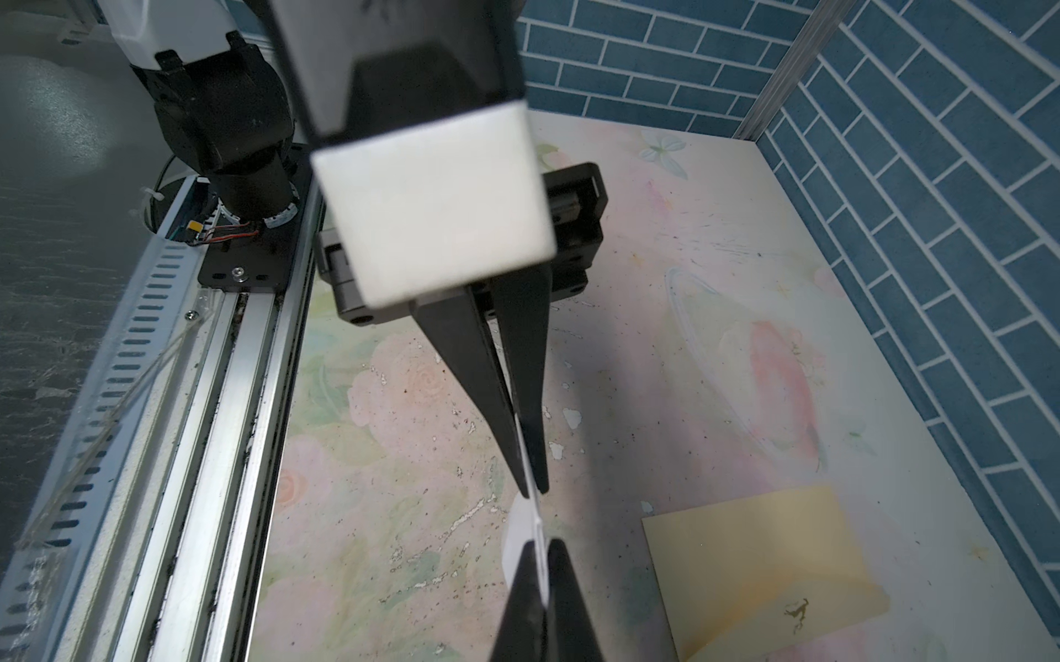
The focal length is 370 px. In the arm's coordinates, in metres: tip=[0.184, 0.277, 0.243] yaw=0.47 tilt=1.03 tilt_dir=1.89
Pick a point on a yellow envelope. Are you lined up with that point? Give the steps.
Yellow envelope: at (757, 561)
Going straight down, the gripper lands at: (464, 580)
Error right in the picture ≈ 0.263 m
Error up in the picture ≈ 0.012 m
Picture right, in the arm's axes = (cos(yaw), sin(yaw)) = (cos(0.47), sin(0.47)) = (0.892, 0.453)
Picture up, in the arm's axes = (-sin(yaw), cos(yaw)) = (-0.453, 0.892)
Move = error right × picture right + error up × picture up = 0.263 × (0.892, 0.453) + 0.012 × (-0.453, 0.892) = (0.229, 0.130) m
New position = tip + move = (0.184, 0.277) + (0.229, 0.130) = (0.413, 0.407) m
Distance to move = √(0.229² + 0.130²) = 0.263 m
Lined up (within 0.02 m)? 0.263 ≥ 0.02, so no
